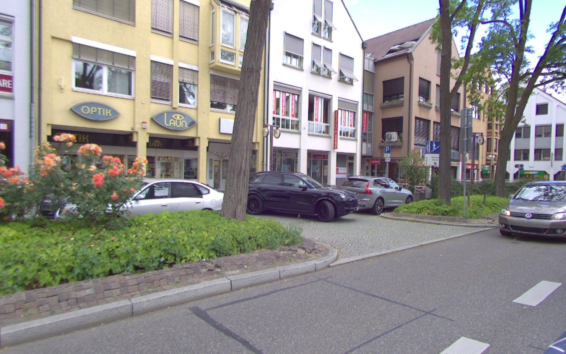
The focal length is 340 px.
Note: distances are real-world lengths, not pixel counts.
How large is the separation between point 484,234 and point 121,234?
9386mm

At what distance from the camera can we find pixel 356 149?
27330 mm

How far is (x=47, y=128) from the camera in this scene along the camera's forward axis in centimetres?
1420

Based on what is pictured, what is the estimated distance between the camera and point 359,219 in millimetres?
12579

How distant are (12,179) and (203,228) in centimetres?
355

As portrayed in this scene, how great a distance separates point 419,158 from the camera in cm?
2457

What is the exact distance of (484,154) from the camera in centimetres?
3828

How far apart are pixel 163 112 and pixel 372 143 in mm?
19617

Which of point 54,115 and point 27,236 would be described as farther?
point 54,115

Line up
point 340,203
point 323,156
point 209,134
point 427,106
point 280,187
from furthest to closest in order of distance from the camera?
1. point 427,106
2. point 323,156
3. point 209,134
4. point 280,187
5. point 340,203

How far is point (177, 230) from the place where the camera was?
548 centimetres

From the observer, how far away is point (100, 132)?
17454 millimetres

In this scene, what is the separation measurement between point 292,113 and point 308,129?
1599mm

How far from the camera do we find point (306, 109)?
23485mm

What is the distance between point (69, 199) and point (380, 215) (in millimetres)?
11473

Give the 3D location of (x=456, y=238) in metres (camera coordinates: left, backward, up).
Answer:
(-4.63, -8.94, -1.57)

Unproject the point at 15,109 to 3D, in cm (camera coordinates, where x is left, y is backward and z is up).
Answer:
(1051, -1349, 254)

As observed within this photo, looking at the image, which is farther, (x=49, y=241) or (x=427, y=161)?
(x=427, y=161)

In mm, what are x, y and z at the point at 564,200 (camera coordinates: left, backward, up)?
(-7284, -8646, -584)

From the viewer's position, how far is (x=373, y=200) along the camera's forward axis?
48.2ft

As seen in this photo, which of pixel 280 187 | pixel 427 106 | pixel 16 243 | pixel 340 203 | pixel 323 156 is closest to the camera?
pixel 16 243

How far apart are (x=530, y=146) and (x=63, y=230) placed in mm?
61292

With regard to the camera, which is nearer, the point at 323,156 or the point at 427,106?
the point at 323,156
